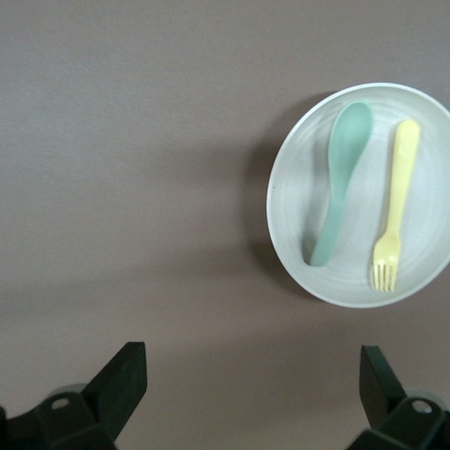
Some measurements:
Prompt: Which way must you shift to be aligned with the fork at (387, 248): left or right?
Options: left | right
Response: right

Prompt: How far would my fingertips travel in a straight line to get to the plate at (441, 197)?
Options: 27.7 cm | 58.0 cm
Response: 27.7 cm

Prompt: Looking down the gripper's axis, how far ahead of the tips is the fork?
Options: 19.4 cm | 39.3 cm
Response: 19.4 cm

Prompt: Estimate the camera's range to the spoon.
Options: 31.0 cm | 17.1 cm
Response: 31.0 cm

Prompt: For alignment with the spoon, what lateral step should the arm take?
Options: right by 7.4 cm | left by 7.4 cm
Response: right by 7.4 cm

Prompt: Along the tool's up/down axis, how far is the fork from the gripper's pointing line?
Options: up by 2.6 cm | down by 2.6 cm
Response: up by 2.6 cm

